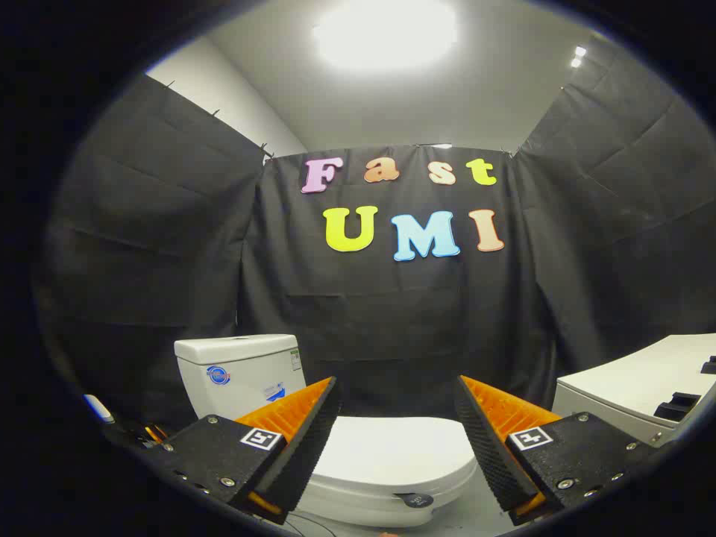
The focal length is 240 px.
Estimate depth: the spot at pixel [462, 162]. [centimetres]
148.5 centimetres
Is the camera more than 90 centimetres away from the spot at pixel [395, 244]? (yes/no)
yes
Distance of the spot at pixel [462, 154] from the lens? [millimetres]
1507 millimetres
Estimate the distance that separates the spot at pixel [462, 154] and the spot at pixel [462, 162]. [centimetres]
10.4 centimetres
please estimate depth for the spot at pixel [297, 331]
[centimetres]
129.5 centimetres
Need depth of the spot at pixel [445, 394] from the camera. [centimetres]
107.8 centimetres
